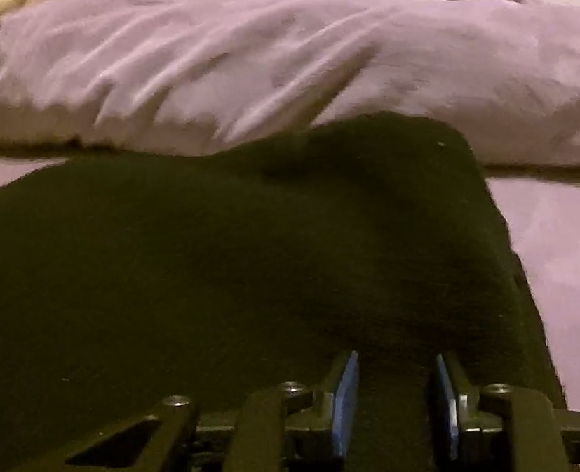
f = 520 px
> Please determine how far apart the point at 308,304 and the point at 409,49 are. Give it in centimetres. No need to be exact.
about 29 cm
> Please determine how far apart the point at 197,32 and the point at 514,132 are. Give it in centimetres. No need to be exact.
about 27 cm
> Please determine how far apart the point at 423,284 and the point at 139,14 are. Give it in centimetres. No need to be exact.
about 43 cm
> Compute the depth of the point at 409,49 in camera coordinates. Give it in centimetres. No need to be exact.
about 37 cm
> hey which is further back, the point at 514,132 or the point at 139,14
the point at 139,14
